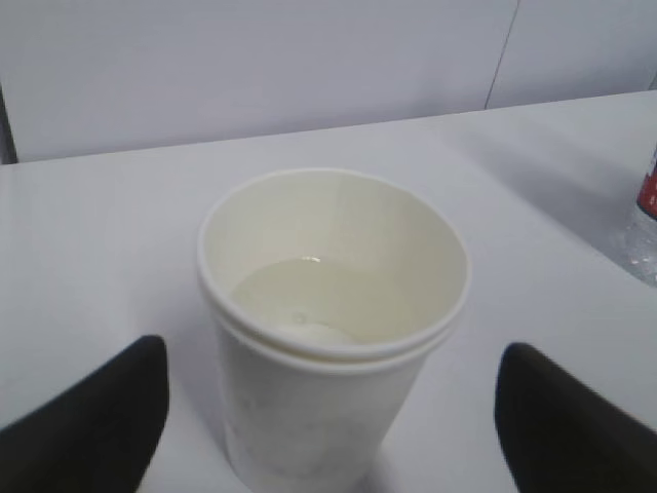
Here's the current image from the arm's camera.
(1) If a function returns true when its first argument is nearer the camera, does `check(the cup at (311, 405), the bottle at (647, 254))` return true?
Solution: yes
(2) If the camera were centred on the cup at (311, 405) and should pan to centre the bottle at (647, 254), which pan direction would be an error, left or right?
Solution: left
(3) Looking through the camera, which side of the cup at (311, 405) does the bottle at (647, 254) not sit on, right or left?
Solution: left
